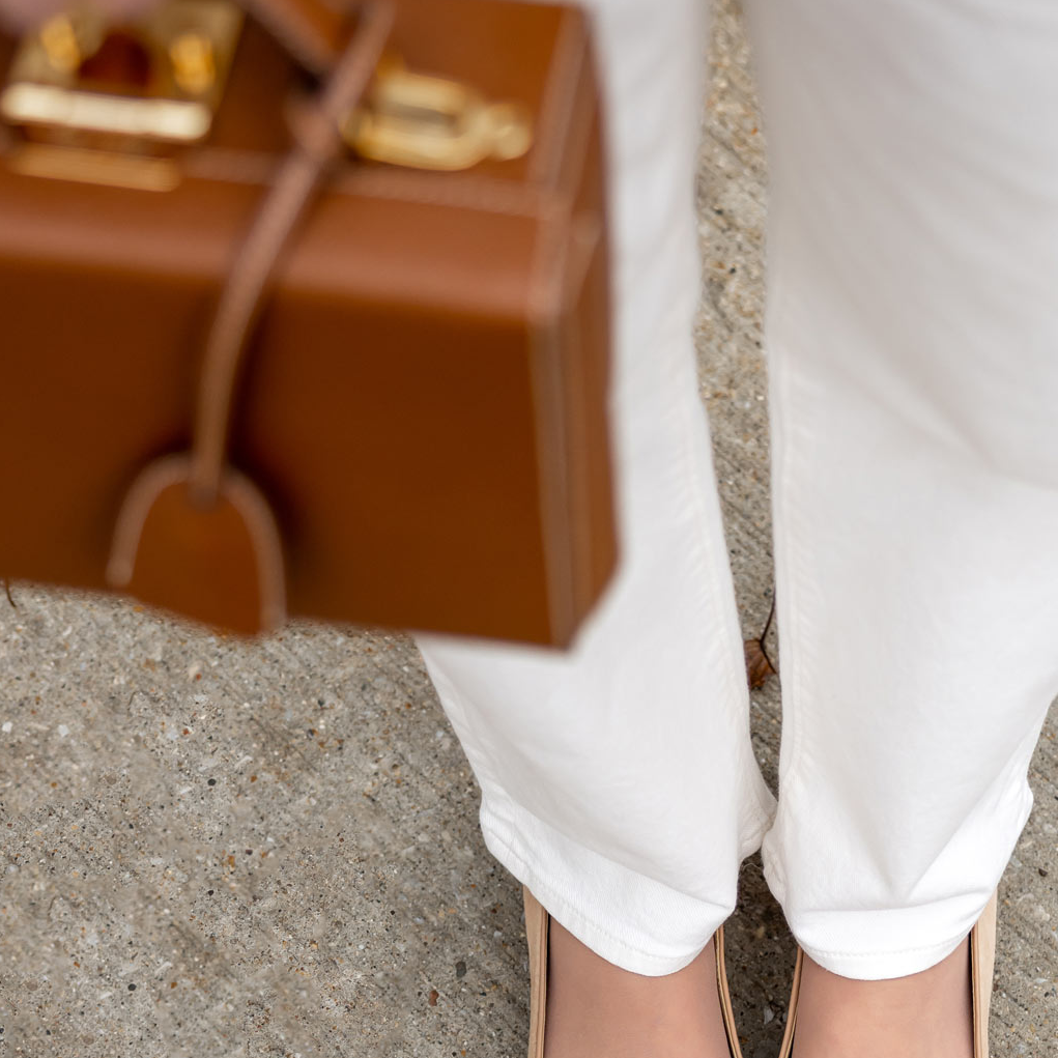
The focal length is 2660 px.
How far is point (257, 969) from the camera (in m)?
1.073
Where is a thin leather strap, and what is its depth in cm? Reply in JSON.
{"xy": [275, 241], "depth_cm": 55.9}
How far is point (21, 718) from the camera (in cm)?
110.3
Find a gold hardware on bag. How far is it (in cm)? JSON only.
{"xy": [120, 89], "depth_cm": 57.5}
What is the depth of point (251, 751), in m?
1.101
